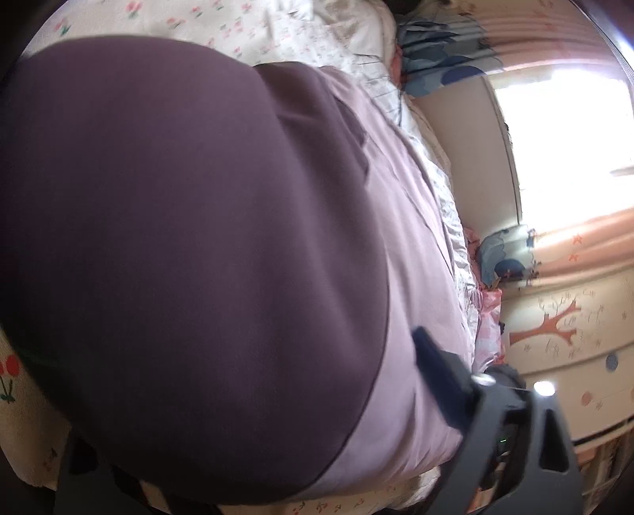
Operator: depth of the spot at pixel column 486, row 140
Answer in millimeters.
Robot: 833 millimeters.
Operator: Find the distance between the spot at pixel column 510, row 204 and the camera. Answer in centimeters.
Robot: 101.2 centimeters.
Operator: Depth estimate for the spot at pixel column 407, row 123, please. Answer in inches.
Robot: 25.6 inches.
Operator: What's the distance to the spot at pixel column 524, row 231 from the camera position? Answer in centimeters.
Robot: 100.0 centimeters.
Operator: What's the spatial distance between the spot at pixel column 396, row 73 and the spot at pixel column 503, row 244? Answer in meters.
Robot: 1.057 meters.
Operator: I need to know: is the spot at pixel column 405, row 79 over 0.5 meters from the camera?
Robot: Yes.
